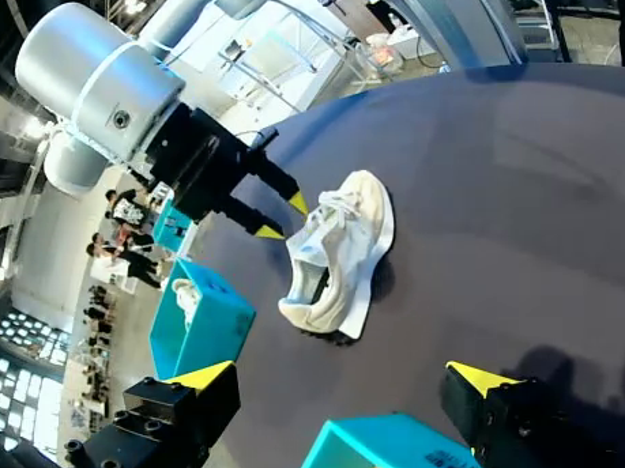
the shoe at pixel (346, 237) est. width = 13.0 centimetres
